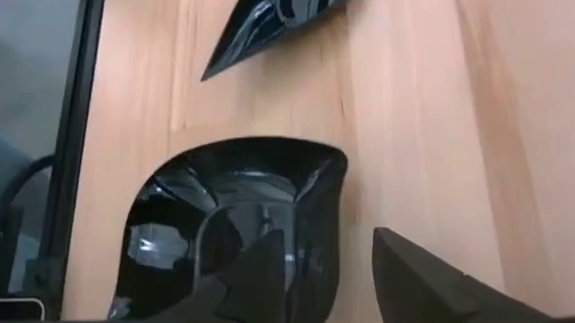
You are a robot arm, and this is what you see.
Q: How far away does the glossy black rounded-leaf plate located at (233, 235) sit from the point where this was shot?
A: Approx. 13.0 centimeters
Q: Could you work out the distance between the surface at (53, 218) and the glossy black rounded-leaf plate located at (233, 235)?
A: Approx. 11.9 centimeters
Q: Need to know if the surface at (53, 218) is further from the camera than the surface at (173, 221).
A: Yes
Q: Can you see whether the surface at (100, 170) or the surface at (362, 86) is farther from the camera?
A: The surface at (100, 170)
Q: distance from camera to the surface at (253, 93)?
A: Approx. 17.8 centimeters
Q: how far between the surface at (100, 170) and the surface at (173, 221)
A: Approx. 8.1 centimeters
